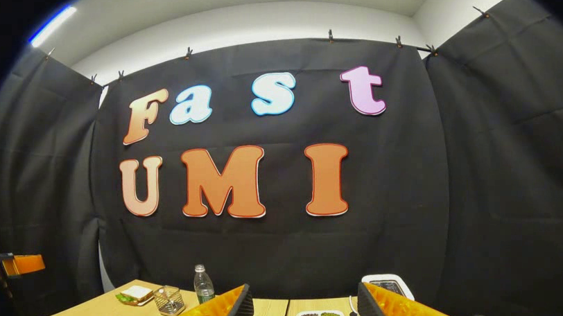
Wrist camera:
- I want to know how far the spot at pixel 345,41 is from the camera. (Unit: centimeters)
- I'd say 96.6 centimeters.
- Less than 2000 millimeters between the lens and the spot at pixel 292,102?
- yep
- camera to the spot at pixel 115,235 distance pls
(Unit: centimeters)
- The spot at pixel 115,235 sits about 83.9 centimeters away.
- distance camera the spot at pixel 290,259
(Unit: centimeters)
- It's 76.5 centimeters away.
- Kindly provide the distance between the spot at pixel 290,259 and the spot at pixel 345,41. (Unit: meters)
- Roughly 1.192 meters.
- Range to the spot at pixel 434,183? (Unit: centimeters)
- Around 76.5 centimeters.
